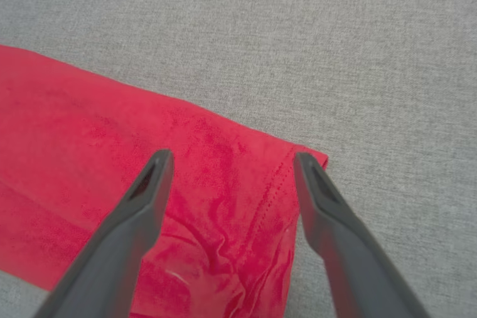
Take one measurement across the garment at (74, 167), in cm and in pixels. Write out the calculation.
Real size ≈ 13.9 cm
Edges: (31, 282), (108, 79)
Size in pixels = √((108 − 31)² + (282 − 79)²) = 217 px
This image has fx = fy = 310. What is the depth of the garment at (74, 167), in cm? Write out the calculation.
Distance = focal length × real size ÷ size in pixels = 310 × 13.9 ÷ 217 = 19.9 cm
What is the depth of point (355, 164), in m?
0.163
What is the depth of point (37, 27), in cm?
26.0
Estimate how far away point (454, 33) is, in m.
0.173
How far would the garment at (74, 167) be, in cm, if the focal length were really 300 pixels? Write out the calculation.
Distance = focal length × real size ÷ size in pixels = 300 × 13.9 ÷ 217 = 19.2 cm
